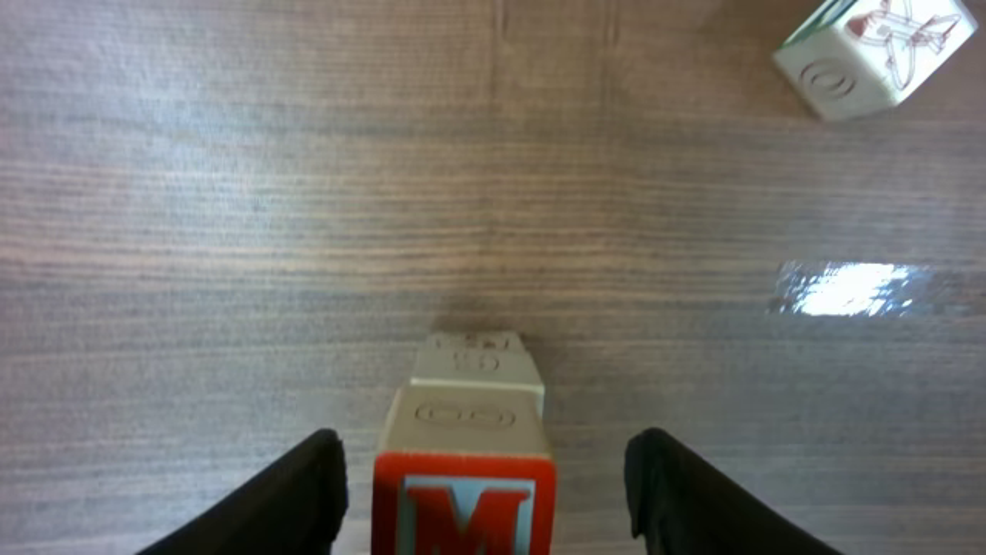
<question>Sweeping your eyes across the image from left to right, which do you reach first, the white cube at (871, 45) or the narrow pale wooden-cube tower at (464, 470)?</question>
<answer>the narrow pale wooden-cube tower</answer>
<question>Would the narrow pale wooden-cube tower at (464, 470) need a longer hook than the white cube at (871, 45) to pull it in to the camera?</question>
<answer>no</answer>
<question>To tow the white cube at (871, 45) further from the centre of the photo, which side of it should the rope be tied to, left or right?</question>
<answer>right</answer>
<question>Suppose a cable pulls the narrow pale wooden-cube tower at (464, 470) and the white cube at (871, 45) toward the lens at the same speed. Does the white cube at (871, 45) arrive first?</question>
<answer>no</answer>
